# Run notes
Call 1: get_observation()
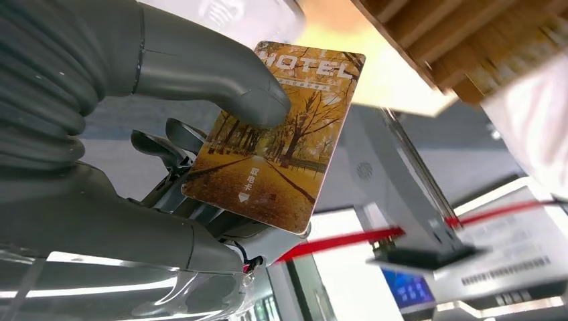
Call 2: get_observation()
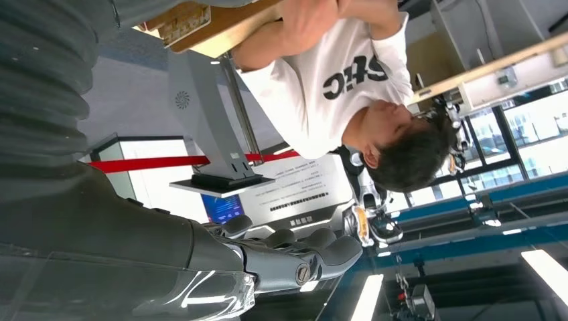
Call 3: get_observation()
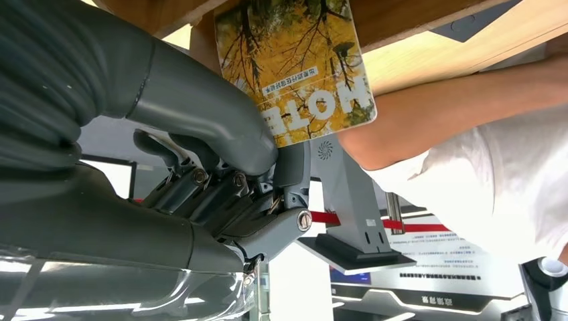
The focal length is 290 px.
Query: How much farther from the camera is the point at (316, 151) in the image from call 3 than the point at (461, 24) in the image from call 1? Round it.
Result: 125 centimetres.
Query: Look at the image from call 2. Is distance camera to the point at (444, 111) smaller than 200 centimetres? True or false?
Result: False.
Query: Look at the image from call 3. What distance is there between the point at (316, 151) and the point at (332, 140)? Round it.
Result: 11 centimetres.
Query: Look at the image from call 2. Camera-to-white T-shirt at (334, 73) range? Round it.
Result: 80 centimetres.
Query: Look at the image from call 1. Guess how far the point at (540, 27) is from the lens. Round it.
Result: 18 centimetres.
